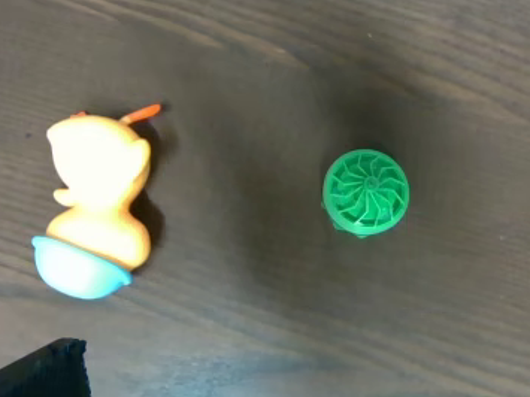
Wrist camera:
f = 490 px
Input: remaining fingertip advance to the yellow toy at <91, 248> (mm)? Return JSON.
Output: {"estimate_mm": 142}
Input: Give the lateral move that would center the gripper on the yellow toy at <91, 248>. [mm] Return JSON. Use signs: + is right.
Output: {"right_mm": -114}
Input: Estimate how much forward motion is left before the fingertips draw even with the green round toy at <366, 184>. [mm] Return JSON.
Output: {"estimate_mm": 189}
